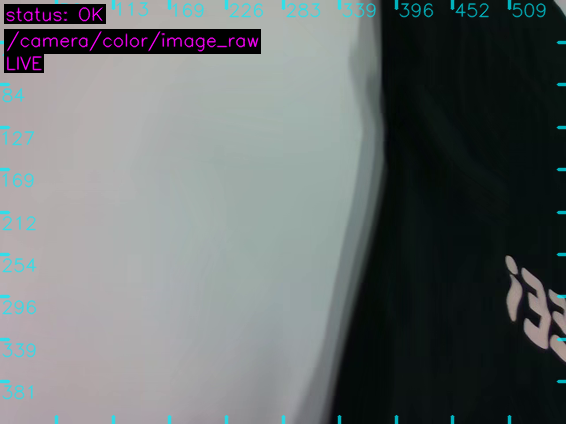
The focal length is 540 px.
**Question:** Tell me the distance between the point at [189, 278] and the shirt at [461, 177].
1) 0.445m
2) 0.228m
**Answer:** 2) 0.228m

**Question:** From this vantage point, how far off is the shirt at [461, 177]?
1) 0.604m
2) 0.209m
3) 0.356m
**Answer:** 3) 0.356m

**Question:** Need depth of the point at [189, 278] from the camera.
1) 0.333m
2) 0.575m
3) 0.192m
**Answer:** 3) 0.192m

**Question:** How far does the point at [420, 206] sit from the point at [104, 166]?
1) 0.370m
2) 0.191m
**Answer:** 2) 0.191m

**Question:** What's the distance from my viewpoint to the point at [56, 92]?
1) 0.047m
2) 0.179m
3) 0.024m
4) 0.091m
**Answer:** 2) 0.179m

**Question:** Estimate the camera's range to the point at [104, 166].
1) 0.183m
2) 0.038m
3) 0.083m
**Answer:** 1) 0.183m

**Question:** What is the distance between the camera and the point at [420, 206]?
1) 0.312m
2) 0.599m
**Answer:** 1) 0.312m

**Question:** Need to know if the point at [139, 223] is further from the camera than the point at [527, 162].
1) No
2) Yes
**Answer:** 1) No

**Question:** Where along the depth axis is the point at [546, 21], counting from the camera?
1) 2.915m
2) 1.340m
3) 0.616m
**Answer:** 3) 0.616m

